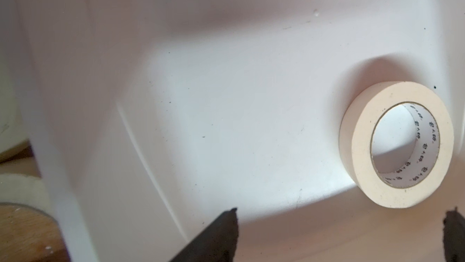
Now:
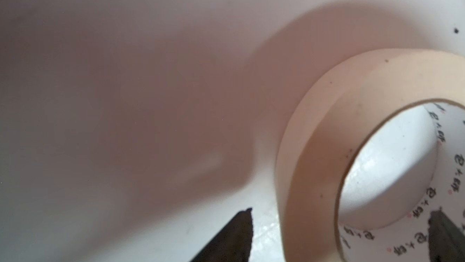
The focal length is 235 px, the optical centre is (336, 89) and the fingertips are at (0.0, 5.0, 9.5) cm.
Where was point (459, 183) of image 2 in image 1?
[422, 157]
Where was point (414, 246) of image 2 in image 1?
[395, 179]
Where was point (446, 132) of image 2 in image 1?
[421, 132]
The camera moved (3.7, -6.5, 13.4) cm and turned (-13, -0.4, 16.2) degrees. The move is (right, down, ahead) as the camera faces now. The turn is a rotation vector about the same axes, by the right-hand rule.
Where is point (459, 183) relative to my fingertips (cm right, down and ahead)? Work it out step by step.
Same point in image 1: (422, 157)
Lens distortion: small
With the camera's turn undone = (422, 157) rotated by (13, 0.4, -16.2) degrees = (429, 77)
Shift in y = 77 - 183 = -106 px
Pixels from centre = 77 - 89 = -12 px
Depth = (focal length × move down - pixels from centre × move ahead) / shift = (235 × (-6.5) - (-12) × 13.4) / (-106) = (-1527.5 - (-160.8)) / (-106) = -1366.7 / (-106) = 12.9 cm
Right of the camera ≈ 6.7 cm
Down from the camera ≈ 4.8 cm
Offset = (right, down, depth) - fingertips = (6.7, 4.8, 12.9) - (0.0, 5.0, 9.5) = (6.7, -0.2, 3.4) cm
Between the fingers? no
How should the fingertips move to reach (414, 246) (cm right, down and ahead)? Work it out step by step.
Same point in image 1: (395, 179)
Lens distortion: small
With the camera's turn undone = (395, 179) rotated by (13, 0.4, -16.2) degrees = (408, 104)
Shift in y = 104 - 246 = -142 px
Pixels from centre = 104 - 89 = 15 px
Depth = (focal length × move down - pixels from centre × move ahead) / shift = (235 × (-6.5) - 15 × 13.4) / (-142) = (-1527.5 - 201) / (-142) = -1728.5 / (-142) = 12.2 cm
Right of the camera ≈ 4.0 cm
Down from the camera ≈ 7.6 cm
Offset = (right, down, depth) - fingertips = (4.0, 7.6, 12.2) - (0.0, 5.0, 9.5) = (4.0, 2.6, 2.7) cm
Between the fingers? no
